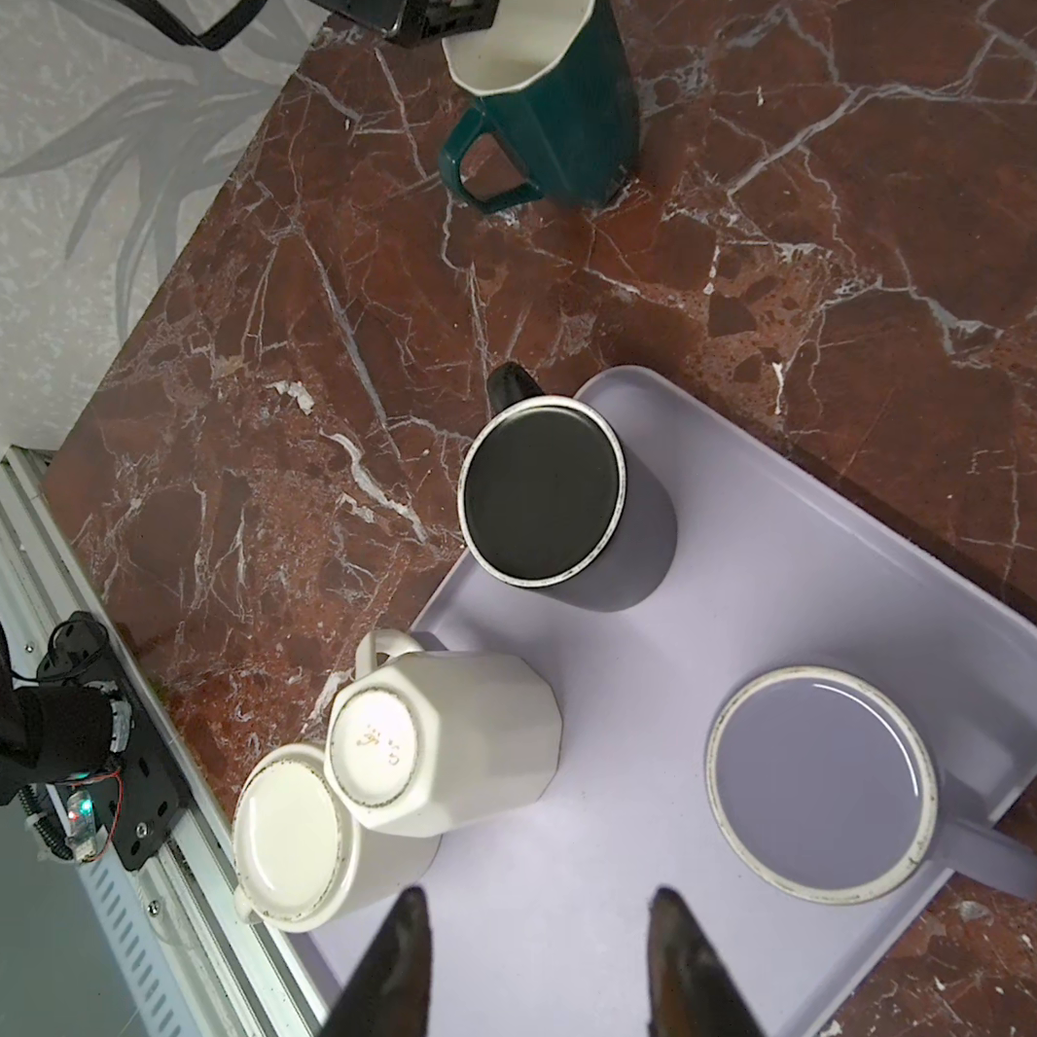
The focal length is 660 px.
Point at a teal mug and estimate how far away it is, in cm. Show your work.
Position in the image: (569, 100)
Edge pixels: (456, 83), (631, 83)
Apparent span = 631 - 456 = 175 px
True span ≈ 9.4 cm
Distance from the camera = focal length × true span / apparent span = 660 × 9.4 / 175 = 35.5 cm
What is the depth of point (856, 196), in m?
0.35
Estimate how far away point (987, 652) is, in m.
0.28
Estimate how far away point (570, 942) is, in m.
0.34
